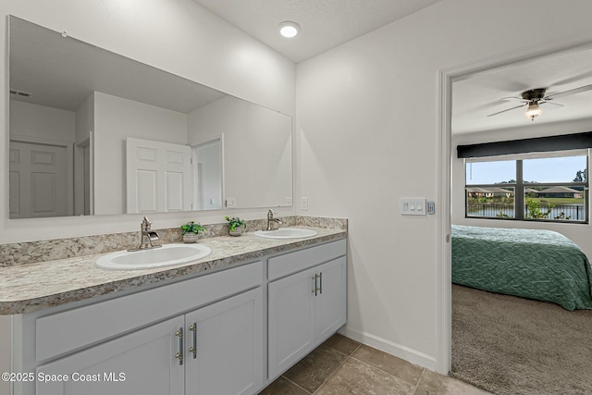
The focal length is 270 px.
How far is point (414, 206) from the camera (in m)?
1.88
